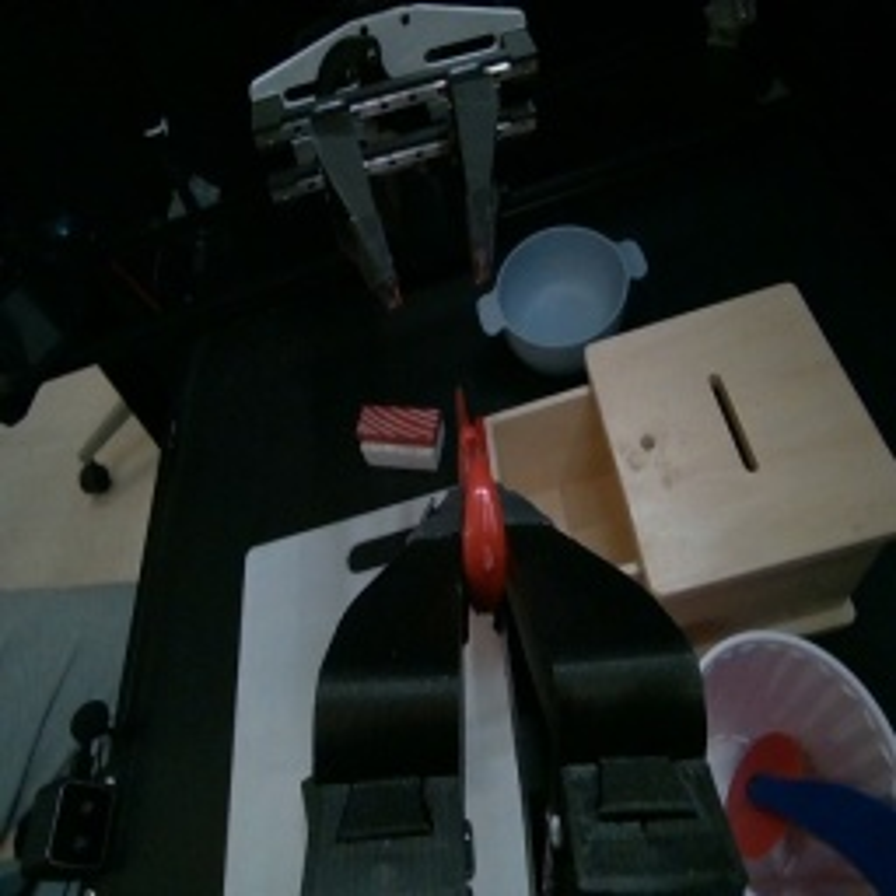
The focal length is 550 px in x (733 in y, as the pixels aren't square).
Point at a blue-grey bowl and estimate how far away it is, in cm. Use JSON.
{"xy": [561, 288], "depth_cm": 58.3}
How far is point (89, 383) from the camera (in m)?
1.949
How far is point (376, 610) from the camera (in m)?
0.086
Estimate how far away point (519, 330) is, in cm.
56.4
